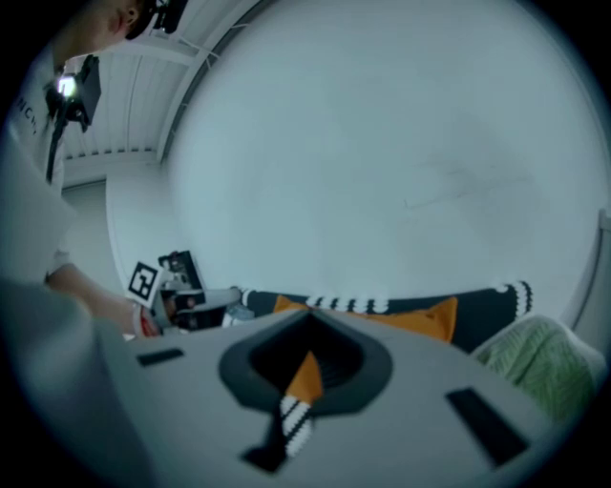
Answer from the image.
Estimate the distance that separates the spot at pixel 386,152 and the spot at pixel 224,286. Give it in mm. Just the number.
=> 1350
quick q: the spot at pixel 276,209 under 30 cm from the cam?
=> no
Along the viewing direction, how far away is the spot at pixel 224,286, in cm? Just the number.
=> 108.0
